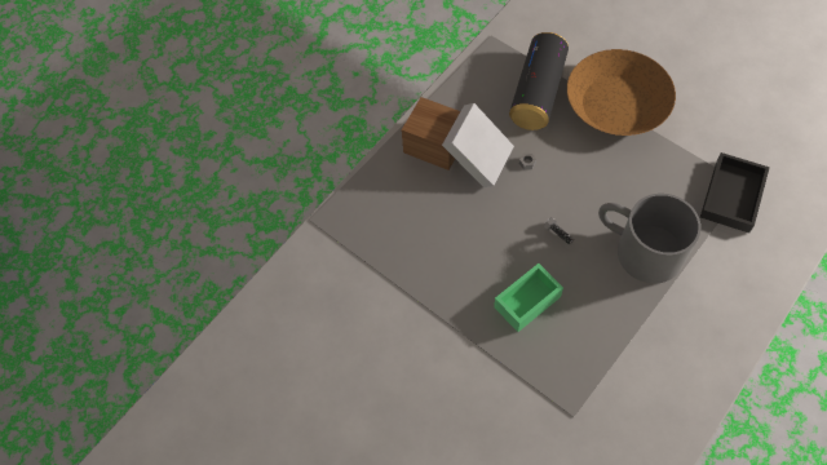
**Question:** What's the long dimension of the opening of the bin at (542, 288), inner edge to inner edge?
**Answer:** 6.1 cm.

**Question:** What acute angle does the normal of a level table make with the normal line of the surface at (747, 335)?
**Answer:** 0°.

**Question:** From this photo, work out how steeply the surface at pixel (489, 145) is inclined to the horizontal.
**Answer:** 46°.

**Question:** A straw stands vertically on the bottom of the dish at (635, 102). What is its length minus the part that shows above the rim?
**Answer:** 2.9 cm.

